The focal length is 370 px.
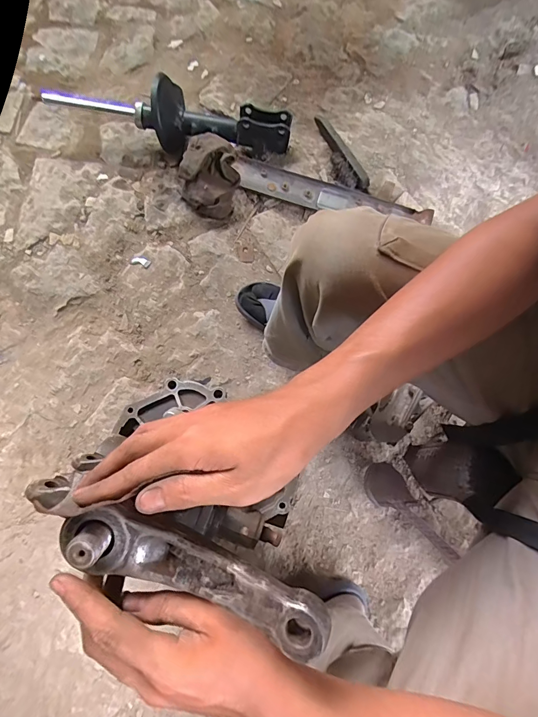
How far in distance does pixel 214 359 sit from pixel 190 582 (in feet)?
1.94

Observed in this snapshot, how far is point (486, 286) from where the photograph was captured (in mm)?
257

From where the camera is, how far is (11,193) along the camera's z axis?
3.014 feet

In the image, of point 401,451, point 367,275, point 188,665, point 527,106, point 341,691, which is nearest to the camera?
point 188,665

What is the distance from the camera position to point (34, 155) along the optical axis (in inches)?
36.89

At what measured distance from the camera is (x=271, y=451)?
0.741 feet

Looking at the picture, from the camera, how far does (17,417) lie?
798mm

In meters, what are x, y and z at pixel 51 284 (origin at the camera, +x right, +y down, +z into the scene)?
(-0.498, -0.170, 0.852)

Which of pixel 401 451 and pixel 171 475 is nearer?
pixel 171 475

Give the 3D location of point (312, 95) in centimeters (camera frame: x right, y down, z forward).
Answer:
(11.5, -69.2, 97.8)

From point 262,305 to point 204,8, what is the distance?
89.4cm

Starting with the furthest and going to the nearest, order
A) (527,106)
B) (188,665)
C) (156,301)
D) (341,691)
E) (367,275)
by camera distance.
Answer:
(527,106) → (156,301) → (367,275) → (341,691) → (188,665)

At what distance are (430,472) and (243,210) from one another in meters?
0.69

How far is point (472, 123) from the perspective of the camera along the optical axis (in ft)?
3.18

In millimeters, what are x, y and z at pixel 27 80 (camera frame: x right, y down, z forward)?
(-639, -737, 985)

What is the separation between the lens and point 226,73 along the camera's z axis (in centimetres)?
96.5

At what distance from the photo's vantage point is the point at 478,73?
990 millimetres

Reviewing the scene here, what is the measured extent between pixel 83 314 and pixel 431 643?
85.3 centimetres

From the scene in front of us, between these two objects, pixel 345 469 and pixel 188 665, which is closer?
pixel 188 665

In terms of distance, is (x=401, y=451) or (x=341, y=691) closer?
(x=341, y=691)

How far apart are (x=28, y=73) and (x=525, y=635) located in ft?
4.82

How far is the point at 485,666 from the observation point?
29.7 cm

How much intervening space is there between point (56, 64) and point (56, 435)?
979 mm
